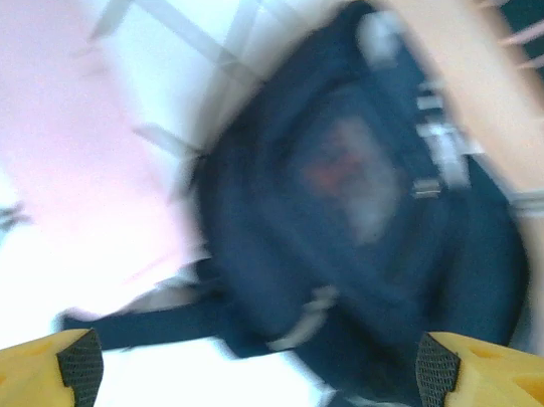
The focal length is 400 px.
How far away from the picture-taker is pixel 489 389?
6.9cm

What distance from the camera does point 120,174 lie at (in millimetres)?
248

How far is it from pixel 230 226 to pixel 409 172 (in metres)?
0.176

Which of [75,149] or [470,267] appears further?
[470,267]

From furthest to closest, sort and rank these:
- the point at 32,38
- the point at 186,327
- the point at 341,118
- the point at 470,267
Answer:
the point at 470,267, the point at 341,118, the point at 186,327, the point at 32,38

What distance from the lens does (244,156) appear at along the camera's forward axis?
0.909 ft

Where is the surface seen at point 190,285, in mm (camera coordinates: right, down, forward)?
(-60, 61, 290)

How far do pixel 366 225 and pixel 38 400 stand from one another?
10.83 inches

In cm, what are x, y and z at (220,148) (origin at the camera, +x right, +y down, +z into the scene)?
(-3.8, -4.1, 29.2)

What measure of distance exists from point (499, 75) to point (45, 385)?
2.225ft

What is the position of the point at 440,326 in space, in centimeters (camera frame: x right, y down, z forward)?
(14.2, 10.3, 33.9)

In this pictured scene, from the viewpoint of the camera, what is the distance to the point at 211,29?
349 mm

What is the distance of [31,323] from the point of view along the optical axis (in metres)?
0.229

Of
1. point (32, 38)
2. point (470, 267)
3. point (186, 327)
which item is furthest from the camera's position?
point (470, 267)

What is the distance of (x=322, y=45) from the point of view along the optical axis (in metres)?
0.332

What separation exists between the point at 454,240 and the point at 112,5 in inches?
13.87

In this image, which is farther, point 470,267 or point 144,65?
point 470,267

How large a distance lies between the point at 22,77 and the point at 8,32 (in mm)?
31

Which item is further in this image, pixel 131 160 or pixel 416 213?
pixel 416 213

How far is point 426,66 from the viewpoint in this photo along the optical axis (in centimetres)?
46.9

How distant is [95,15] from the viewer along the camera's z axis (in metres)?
0.280

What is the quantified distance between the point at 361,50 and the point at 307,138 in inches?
4.63

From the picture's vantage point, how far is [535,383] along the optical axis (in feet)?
0.239
